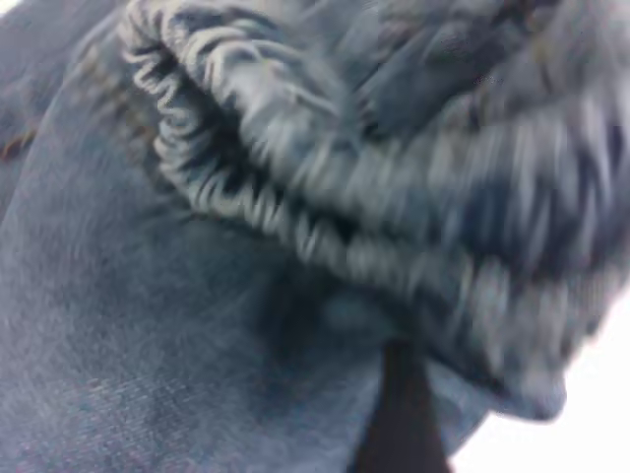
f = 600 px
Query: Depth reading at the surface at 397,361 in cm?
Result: Roughly 11.3 cm
